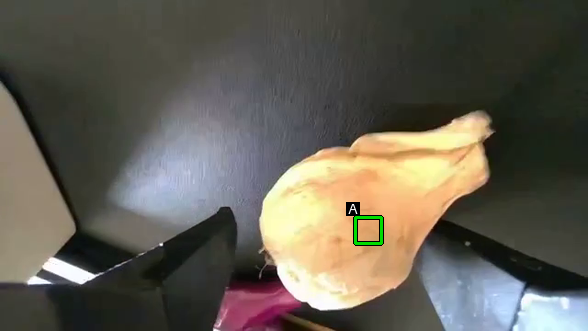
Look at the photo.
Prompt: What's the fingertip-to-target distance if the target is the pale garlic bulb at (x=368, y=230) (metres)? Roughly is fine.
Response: 0.03 meters

